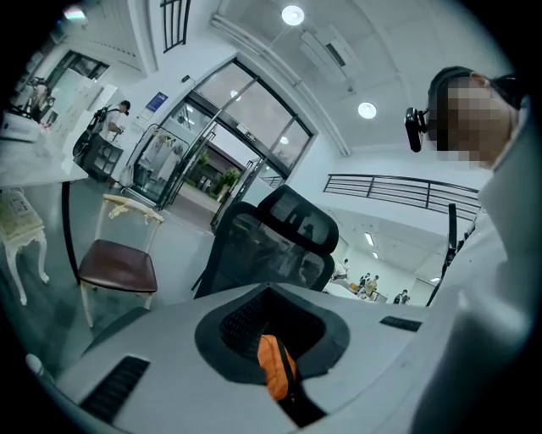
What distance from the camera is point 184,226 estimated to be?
7.933ft

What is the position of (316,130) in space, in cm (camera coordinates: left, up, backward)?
(-151.1, 288.8, -366.7)

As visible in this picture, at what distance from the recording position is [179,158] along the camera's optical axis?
7.182ft

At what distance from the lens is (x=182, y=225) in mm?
2425

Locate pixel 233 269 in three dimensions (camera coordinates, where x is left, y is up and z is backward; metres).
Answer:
(0.125, -0.178, -0.395)

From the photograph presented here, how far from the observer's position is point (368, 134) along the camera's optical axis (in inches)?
119.93

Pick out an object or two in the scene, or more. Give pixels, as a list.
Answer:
- bag [274, 364]

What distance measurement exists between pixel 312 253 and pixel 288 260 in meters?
0.116

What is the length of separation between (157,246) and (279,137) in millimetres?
3915

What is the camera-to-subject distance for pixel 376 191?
2.802 meters

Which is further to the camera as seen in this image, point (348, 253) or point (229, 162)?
point (348, 253)

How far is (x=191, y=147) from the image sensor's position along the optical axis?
2.332 meters

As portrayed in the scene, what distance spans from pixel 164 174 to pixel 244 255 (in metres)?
2.915

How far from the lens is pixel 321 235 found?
490 millimetres

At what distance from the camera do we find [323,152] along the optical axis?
3.939 meters

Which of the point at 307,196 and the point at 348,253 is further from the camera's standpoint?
the point at 348,253

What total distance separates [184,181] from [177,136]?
4.112 feet

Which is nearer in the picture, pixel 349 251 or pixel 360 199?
pixel 360 199
